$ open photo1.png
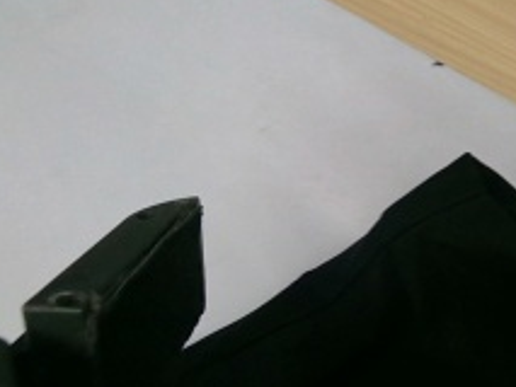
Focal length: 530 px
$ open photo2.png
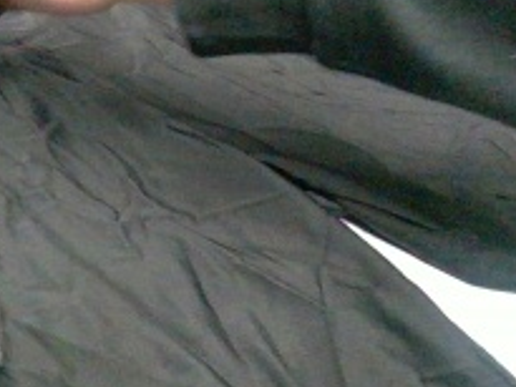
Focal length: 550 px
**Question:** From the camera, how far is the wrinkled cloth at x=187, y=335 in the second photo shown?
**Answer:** 0.182 metres.

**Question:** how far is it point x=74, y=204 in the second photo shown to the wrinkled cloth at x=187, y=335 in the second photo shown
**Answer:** 0.076 metres.

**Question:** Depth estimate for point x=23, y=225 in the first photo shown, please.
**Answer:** 0.191 metres.

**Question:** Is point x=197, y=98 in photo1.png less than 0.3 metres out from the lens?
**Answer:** Yes.

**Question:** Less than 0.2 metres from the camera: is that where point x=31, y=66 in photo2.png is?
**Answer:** No.

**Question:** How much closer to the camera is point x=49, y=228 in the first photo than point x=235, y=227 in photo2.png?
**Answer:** 0.043 metres.

